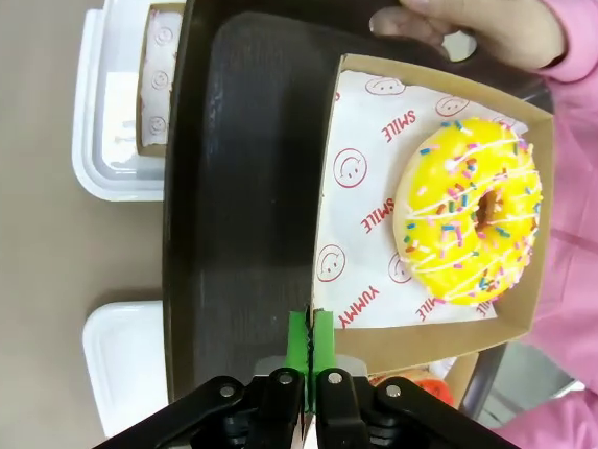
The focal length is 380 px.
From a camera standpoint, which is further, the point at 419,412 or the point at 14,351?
the point at 14,351

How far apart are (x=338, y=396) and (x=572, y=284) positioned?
0.432 m

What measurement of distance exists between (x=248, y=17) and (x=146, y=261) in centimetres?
27.9

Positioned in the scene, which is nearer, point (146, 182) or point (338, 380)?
point (338, 380)

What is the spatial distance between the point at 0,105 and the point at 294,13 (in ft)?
0.997

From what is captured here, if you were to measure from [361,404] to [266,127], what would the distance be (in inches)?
5.89

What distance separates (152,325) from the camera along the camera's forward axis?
0.374 metres

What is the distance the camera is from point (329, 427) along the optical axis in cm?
7.9

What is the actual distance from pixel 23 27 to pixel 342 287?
0.379m

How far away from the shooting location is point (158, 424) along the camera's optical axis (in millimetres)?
80

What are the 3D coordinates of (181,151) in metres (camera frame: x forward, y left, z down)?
(0.161, 0.053, -0.032)

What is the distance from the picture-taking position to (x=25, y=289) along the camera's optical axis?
32.4 cm

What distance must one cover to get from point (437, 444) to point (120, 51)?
37.4 centimetres

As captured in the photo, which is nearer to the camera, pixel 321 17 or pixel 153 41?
pixel 321 17

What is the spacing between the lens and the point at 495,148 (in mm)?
168

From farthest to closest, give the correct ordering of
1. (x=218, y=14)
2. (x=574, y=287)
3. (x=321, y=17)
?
1. (x=574, y=287)
2. (x=321, y=17)
3. (x=218, y=14)

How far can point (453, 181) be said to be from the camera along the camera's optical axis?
16.5 centimetres

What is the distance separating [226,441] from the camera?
0.304ft

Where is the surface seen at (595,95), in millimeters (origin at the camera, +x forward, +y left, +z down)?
(212, -226, -100)

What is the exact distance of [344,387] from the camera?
94 mm

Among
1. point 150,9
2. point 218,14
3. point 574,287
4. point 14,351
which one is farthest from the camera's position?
point 574,287

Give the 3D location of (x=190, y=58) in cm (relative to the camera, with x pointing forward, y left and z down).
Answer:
(15.2, 4.8, -7.3)

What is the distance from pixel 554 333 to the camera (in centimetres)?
41.0
